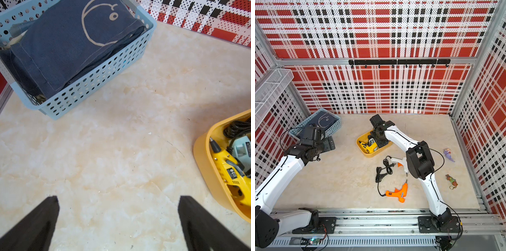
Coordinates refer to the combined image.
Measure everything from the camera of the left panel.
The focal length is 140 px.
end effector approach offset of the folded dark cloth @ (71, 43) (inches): 9.7
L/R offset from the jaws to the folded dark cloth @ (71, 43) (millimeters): 89 to the left
